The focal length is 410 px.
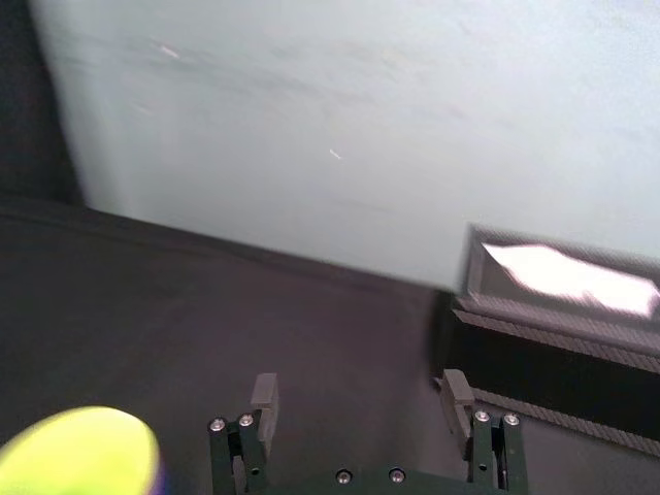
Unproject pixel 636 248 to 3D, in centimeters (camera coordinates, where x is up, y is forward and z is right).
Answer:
(0.9, 61.2, 46.1)

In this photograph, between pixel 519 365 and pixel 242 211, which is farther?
pixel 242 211

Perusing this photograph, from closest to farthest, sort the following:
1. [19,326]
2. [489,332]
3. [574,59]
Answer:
[489,332], [19,326], [574,59]

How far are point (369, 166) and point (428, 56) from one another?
192mm

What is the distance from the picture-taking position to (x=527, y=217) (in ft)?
2.118

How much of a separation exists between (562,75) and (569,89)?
0.021 m

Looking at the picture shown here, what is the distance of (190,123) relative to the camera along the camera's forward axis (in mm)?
776

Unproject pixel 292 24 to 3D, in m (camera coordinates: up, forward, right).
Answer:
(0.357, 0.626, -0.065)

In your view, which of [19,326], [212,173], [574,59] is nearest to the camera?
[19,326]

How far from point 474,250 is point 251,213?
569 mm

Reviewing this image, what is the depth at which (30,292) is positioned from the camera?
1.384ft

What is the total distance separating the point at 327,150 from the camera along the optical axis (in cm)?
70.7

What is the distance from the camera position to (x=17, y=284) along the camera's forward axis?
432 mm

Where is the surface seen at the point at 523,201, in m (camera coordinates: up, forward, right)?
(0.083, 0.635, 0.297)

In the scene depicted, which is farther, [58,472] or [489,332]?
[489,332]

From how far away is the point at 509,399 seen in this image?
1.034ft

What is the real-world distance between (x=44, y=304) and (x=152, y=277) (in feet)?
0.339

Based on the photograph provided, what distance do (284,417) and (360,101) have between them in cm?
50.5

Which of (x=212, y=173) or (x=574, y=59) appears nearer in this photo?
(x=574, y=59)

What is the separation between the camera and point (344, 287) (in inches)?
17.90

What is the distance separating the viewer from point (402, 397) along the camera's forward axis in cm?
33.4

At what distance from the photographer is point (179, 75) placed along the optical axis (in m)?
0.735

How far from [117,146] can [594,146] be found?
2.912 feet
